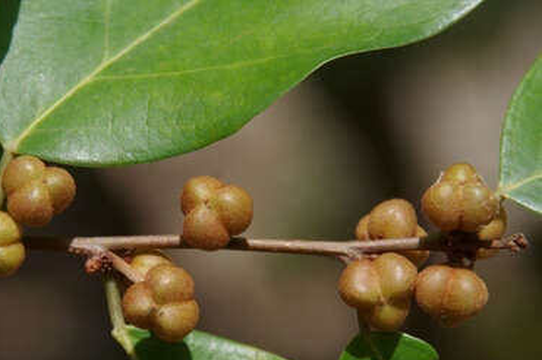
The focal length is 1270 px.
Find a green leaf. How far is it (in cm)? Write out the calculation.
Position in the image: (523, 144)
Opposite edges: (520, 204), (539, 56)
Size in the image = √((539 − 520)² + (204 − 56)²) = 149 px
True size ≈ 1.9 cm
Depth = focal length × true size ÷ size in the image = 1270 × 1.9 ÷ 149 = 16.2 cm
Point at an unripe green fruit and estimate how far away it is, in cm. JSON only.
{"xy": [380, 289], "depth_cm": 15.6}
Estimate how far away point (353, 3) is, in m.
0.16
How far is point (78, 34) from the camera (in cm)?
16.7
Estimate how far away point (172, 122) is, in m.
0.16
